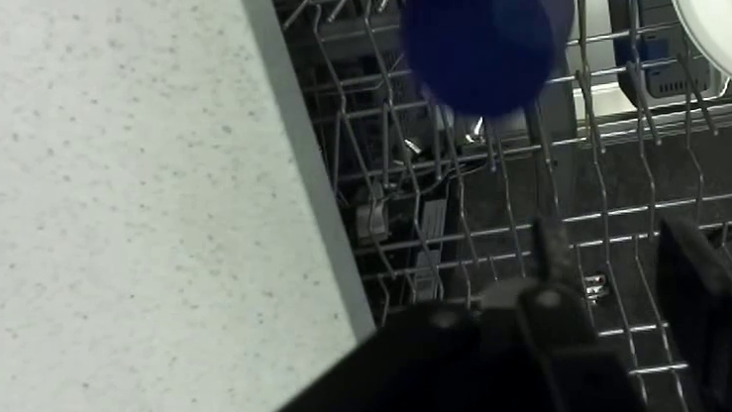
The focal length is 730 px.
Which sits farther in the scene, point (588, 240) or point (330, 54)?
point (588, 240)

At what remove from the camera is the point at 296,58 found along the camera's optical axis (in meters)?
0.520

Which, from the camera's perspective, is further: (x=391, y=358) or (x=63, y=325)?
(x=63, y=325)

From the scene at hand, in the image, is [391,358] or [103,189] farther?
[103,189]

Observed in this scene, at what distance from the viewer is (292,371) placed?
29.4 centimetres

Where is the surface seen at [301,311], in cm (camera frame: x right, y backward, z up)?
(-2.3, -27.9, -3.9)

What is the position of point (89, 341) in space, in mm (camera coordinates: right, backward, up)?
(-104, -301, -52)

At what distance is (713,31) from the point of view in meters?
0.371

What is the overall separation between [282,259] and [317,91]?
0.941 feet

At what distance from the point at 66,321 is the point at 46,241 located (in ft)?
0.116

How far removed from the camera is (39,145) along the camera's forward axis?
0.861ft

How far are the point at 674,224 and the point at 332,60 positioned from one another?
15.84 inches

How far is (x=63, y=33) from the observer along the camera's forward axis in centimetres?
24.2

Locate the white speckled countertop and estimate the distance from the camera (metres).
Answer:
(55, 157), 0.264 metres

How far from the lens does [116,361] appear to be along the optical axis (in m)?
0.304

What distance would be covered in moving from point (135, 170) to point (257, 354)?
0.084 m

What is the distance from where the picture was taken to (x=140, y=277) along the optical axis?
0.283 meters

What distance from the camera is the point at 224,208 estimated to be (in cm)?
26.3
